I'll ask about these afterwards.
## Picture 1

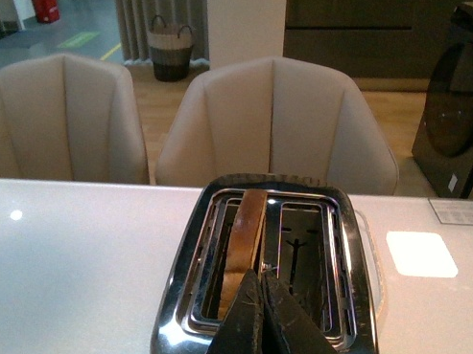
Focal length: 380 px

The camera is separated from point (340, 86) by eighty-four centimetres.
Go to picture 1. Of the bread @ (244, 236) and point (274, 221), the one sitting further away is point (274, 221).
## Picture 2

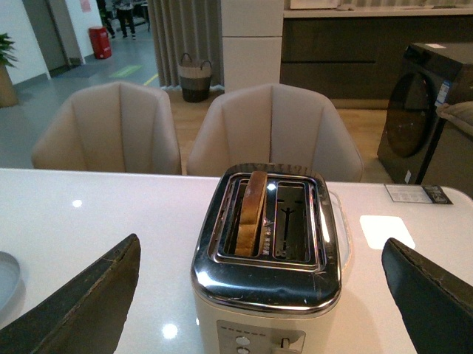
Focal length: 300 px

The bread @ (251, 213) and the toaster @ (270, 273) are seven centimetres apart.
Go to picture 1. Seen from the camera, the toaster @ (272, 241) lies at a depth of thirty-two centimetres.
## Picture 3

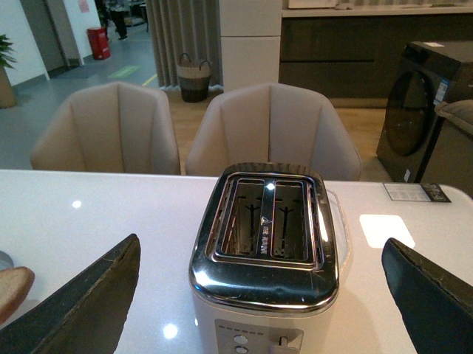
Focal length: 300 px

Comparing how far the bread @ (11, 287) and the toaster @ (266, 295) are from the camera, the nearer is the toaster.
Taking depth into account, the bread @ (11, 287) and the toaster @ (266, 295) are thirty-seven centimetres apart.
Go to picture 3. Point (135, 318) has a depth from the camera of forty-five centimetres.
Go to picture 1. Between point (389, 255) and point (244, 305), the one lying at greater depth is point (389, 255).
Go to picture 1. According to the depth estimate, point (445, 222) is sixty-four centimetres from the camera.
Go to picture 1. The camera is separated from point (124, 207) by sixty-nine centimetres.
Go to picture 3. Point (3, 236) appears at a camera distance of sixty centimetres.
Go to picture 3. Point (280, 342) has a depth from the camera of twenty-eight centimetres.
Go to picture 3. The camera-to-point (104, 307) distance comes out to eight centimetres.
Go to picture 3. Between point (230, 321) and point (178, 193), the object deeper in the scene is point (178, 193).
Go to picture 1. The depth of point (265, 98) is eighty-six centimetres.
